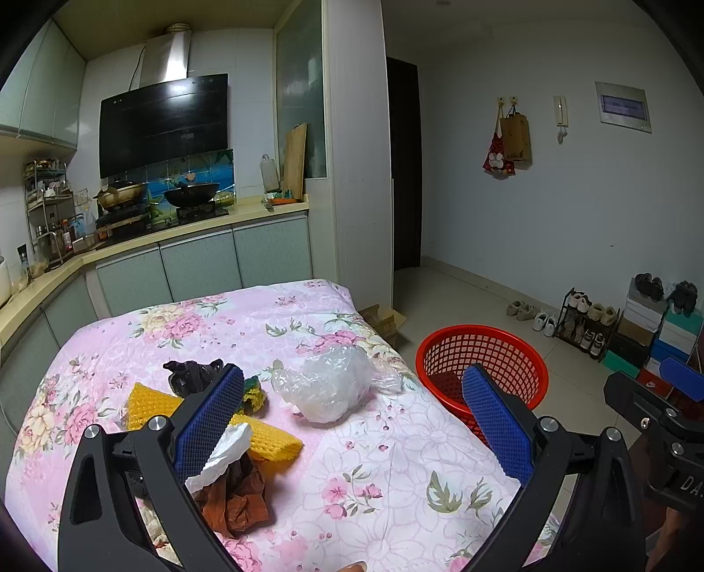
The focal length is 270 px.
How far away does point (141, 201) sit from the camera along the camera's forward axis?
3.552 feet

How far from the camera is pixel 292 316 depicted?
1.500ft

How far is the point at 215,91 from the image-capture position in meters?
1.143

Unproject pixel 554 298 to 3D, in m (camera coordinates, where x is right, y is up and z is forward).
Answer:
(1.474, -0.046, 1.564)

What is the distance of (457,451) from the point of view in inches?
8.45

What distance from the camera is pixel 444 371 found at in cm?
46.1

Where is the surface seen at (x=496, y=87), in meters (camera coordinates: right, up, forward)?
(1.092, 1.536, 1.372)

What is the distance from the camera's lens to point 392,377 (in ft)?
1.023

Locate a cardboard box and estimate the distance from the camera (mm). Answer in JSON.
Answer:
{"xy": [383, 319], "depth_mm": 1278}

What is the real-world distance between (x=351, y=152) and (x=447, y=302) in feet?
4.345

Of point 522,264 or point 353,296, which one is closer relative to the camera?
point 353,296

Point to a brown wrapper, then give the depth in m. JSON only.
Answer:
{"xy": [237, 502], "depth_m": 0.142}

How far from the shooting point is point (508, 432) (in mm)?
67

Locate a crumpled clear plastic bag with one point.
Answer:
(327, 385)

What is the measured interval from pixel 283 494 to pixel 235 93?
6.442ft

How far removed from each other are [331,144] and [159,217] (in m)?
1.186

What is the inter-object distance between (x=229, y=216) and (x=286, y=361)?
39.82 inches

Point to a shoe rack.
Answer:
[585,321]

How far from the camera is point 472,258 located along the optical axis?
85.61 inches

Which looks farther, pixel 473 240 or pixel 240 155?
pixel 473 240

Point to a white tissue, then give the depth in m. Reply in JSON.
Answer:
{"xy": [224, 453], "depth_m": 0.145}

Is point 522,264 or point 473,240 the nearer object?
point 522,264

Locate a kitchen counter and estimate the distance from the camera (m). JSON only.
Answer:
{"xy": [176, 229], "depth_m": 1.011}
